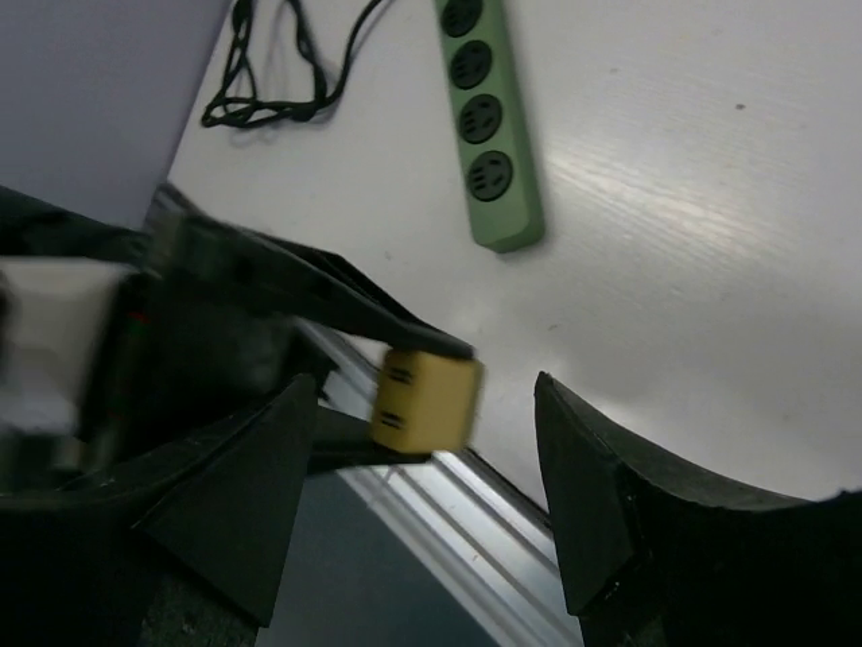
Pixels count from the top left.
Operator: Scanning the photo from top to bottom, which of the yellow plug or the long green power strip would you reach first?
Robot: The long green power strip
Operator: If the yellow plug were put where the long green power strip is and the long green power strip where the yellow plug is, would the long green power strip be moving away from the camera?
Robot: No
Operator: After giving the photo a quarter turn to the left, is the gripper below or above the long green power strip?
Robot: Below
Operator: In image coordinates where y increases downward, which object has the bigger y value: the long green power strip or the yellow plug?
Robot: The yellow plug
Operator: A shout from the camera bounces off each object. Which of the long green power strip or the yellow plug sends its echo back slower?
Robot: The long green power strip
